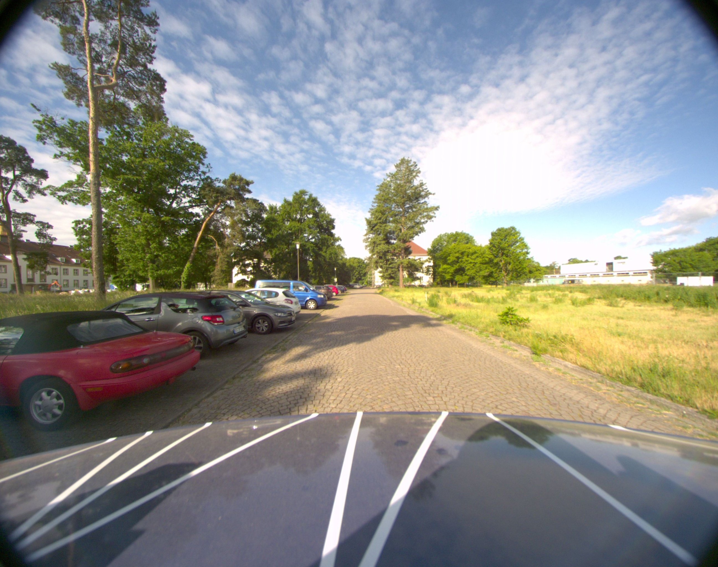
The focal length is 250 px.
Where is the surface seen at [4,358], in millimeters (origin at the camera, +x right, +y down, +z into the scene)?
(-4763, 965, 3369)

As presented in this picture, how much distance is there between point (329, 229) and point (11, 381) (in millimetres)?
70737

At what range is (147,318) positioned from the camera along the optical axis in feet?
17.8

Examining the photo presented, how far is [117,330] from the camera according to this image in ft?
12.7

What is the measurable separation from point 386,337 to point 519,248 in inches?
1765

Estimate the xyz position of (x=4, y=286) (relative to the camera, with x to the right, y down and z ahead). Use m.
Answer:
(-96.20, -0.08, 68.22)

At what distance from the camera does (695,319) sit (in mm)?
9981

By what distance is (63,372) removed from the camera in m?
2.78

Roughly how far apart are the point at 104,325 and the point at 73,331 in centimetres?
43

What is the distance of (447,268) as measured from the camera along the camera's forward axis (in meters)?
60.7

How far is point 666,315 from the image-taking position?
10911 millimetres

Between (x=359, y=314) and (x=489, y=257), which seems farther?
(x=489, y=257)

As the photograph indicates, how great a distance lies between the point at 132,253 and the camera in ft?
118

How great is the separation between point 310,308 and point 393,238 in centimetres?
4462

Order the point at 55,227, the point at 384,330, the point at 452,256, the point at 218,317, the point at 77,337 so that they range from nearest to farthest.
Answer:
the point at 77,337, the point at 218,317, the point at 384,330, the point at 55,227, the point at 452,256

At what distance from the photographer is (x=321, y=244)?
6662 centimetres

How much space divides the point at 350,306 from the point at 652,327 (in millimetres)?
14960

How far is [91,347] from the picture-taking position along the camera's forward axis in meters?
3.58

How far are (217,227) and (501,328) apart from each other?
4426cm

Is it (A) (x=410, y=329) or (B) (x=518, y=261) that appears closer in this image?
(A) (x=410, y=329)

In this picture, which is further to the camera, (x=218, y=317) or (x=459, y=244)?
(x=459, y=244)

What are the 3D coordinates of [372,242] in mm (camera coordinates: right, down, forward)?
(2820, -9864, 56654)

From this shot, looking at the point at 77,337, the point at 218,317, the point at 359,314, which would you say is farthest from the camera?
the point at 359,314
